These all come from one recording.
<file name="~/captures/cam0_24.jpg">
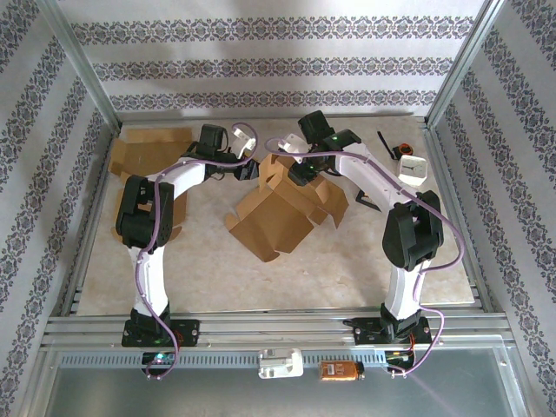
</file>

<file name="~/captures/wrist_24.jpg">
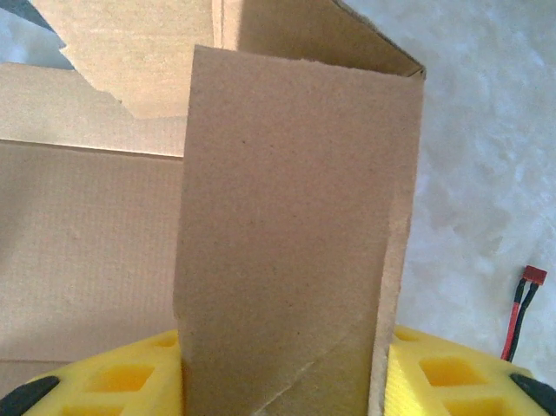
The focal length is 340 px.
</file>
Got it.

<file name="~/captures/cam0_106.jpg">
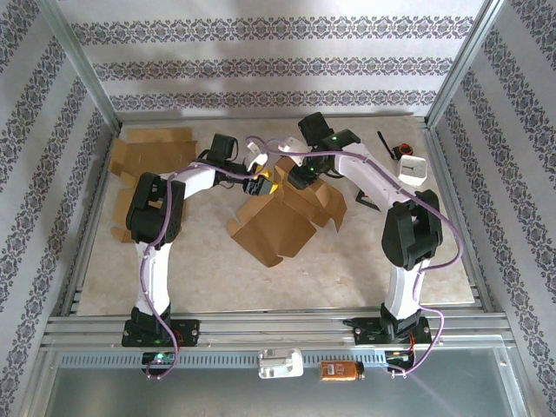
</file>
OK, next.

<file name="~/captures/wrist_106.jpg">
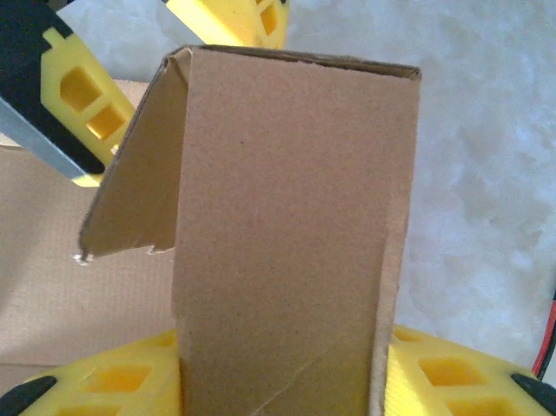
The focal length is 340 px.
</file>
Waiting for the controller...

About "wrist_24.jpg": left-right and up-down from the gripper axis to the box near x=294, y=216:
0.1 inches to the right, 1.6 inches up
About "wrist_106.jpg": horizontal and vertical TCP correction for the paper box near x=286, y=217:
0.0 inches to the right, 1.6 inches up
